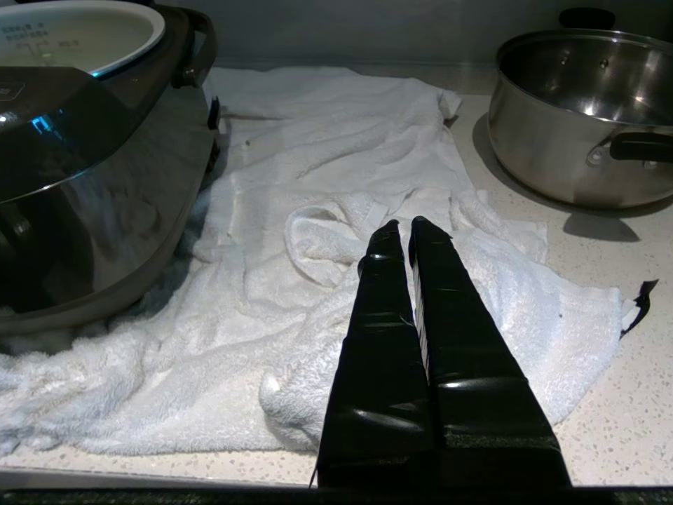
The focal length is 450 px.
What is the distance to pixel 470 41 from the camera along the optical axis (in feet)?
2.156

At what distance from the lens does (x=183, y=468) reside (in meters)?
0.312

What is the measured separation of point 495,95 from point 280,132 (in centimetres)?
26.4

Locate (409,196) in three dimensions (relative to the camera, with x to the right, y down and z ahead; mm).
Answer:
(80, -61, 485)

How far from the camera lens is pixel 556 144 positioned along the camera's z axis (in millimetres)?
428

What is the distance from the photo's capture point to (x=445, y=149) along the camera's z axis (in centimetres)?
55.3

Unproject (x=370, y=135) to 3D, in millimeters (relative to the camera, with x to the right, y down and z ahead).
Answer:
(43, -147, 565)

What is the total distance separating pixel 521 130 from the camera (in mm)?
454

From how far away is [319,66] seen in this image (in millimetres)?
699

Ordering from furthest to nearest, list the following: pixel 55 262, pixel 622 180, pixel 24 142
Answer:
pixel 622 180, pixel 55 262, pixel 24 142

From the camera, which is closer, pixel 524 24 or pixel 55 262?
pixel 55 262

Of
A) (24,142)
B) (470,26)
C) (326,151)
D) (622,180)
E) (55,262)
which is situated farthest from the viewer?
(470,26)

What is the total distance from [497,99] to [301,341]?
1.150 feet

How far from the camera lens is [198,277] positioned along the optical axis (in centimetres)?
40.9

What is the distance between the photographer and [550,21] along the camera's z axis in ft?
2.034

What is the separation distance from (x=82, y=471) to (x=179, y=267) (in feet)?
0.581

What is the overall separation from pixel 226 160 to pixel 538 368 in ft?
1.325

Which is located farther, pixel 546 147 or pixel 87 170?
pixel 546 147

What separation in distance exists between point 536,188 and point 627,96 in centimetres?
20.9

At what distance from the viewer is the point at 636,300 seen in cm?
38.0

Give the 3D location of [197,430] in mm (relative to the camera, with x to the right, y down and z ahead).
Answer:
(-97, 124, 323)

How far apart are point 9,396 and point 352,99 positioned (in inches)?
19.54
